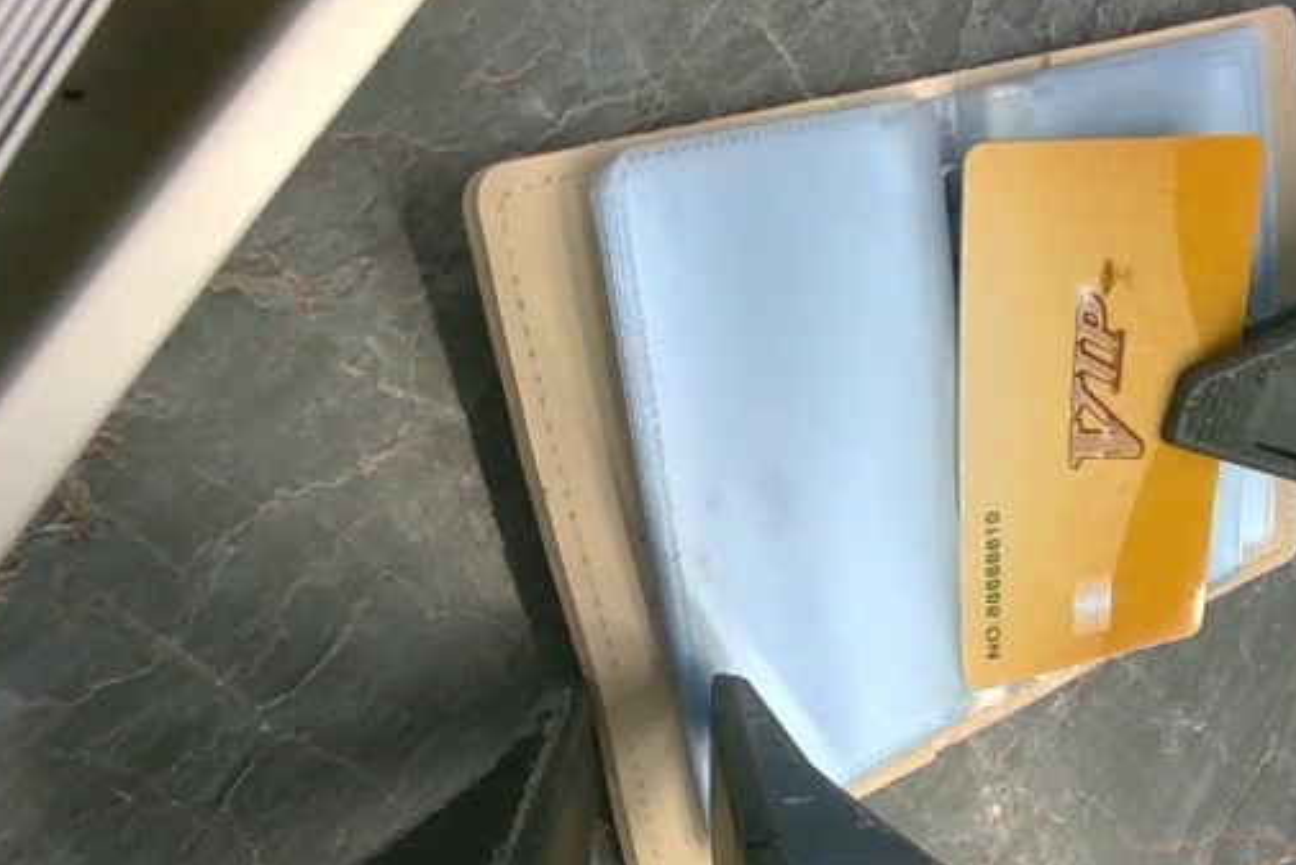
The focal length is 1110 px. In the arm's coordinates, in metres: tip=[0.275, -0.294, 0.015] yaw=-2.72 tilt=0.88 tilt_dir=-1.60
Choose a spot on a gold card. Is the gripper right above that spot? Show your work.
Gold card: at (1109, 222)
Where the gripper would land: (640, 701)
Error right in the image ≈ 0.077 m
Error up in the image ≈ 0.069 m
Image right, in the arm's axes = (cos(yaw), sin(yaw)) = (cos(-2.72), sin(-2.72)) = (-0.912, -0.409)
Image up, in the arm's axes = (-sin(yaw), cos(yaw)) = (0.409, -0.912)
Move = error right * image right + error up * image up = 0.077 * (-0.912, -0.409) + 0.069 * (0.409, -0.912) = (-0.042, -0.094) m
New position = tip + move = (0.275, -0.294) + (-0.042, -0.094) = (0.233, -0.388) m
Length of the move = sqrt((-0.042)^2 + (-0.094)^2) = 0.103 m
Lined up (within 0.02 m)? 0.103 >= 0.02, so no
